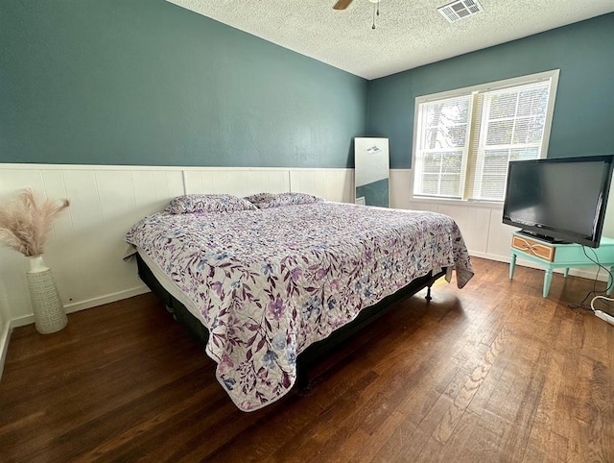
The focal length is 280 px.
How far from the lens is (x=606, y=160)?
198 cm

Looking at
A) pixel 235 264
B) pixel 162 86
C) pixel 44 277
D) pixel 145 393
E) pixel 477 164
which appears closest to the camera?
pixel 235 264

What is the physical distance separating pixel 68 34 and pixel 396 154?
3.89 metres

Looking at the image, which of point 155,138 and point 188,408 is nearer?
point 188,408

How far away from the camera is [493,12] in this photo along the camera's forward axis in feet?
8.38

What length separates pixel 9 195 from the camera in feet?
6.30

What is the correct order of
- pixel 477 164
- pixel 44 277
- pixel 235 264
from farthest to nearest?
1. pixel 477 164
2. pixel 44 277
3. pixel 235 264

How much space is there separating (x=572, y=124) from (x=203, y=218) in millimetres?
3720

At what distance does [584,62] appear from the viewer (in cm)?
273

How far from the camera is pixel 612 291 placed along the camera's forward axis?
2506 mm

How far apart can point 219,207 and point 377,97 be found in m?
3.30

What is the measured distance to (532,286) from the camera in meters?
2.68

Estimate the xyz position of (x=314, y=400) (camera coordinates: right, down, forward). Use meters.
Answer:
(0.04, 0.83, 1.37)

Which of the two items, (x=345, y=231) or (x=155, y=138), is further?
(x=155, y=138)

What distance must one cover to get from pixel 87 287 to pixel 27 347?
0.60 metres

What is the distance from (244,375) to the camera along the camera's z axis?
43.4 inches

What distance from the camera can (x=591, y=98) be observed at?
107 inches

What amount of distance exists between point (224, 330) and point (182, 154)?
218 centimetres

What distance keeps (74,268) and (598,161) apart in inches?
161

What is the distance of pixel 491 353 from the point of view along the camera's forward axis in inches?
67.4

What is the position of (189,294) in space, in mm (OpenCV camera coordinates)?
(-561, 300, 1329)

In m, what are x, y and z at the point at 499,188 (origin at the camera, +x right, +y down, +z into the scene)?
(2.37, -0.53, 3.43)

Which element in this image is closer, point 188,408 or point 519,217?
point 188,408
